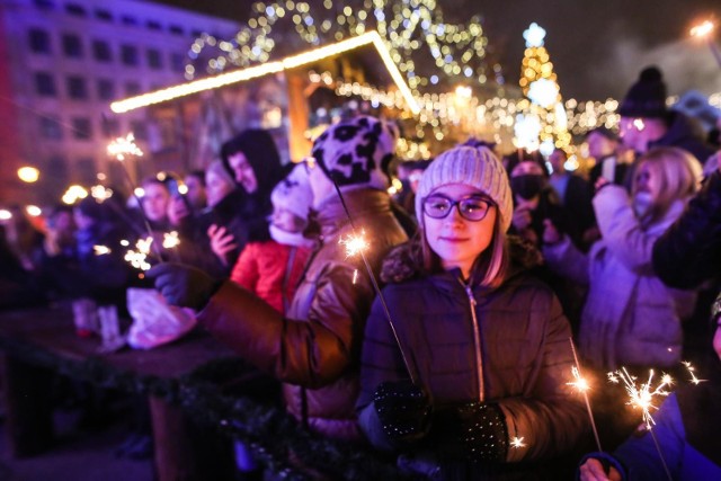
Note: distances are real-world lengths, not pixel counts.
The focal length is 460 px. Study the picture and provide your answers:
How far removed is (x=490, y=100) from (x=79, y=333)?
12.6 metres

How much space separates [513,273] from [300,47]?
10.9 m

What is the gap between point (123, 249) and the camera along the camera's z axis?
14.5 feet

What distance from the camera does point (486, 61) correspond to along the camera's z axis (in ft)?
55.5

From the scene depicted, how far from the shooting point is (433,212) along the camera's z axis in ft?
6.22

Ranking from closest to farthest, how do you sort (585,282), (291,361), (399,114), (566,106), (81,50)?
1. (291,361)
2. (585,282)
3. (399,114)
4. (566,106)
5. (81,50)

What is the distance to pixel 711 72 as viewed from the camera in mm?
9773

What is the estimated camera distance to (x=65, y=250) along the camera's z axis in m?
6.16

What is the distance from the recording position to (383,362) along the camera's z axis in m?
1.82

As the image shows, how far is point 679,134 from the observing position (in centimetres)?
405

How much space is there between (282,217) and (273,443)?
1.24 meters

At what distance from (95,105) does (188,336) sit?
5142 centimetres

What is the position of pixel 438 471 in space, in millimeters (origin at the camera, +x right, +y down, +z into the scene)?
(270, 796, 1586)

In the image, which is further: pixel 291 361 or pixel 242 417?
pixel 242 417

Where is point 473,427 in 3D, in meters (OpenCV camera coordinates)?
(0.37, 0.61, 1.51)

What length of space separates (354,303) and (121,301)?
3315mm

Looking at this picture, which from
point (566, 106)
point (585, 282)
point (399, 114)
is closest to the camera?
point (585, 282)

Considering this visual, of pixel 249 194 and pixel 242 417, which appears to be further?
pixel 249 194

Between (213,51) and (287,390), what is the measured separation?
13.4 meters

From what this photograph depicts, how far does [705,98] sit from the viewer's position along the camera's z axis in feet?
20.1

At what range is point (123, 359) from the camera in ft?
11.7

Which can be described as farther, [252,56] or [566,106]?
[566,106]

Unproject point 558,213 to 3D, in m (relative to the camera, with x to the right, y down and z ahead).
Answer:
(1.69, -0.23, 3.93)
